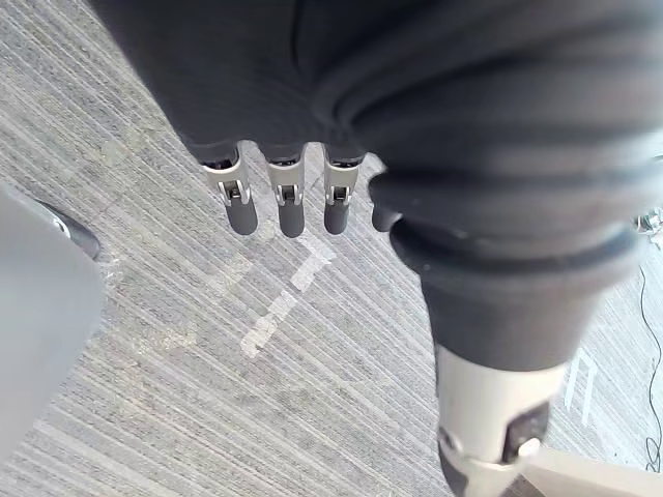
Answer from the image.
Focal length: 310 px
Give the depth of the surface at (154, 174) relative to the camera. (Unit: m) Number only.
0.548
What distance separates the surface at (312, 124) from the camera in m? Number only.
0.081
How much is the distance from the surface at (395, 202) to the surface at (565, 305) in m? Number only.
0.037
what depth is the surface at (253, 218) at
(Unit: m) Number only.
0.178
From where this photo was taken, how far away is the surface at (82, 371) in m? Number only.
0.458
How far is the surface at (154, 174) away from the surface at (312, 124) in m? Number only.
0.572
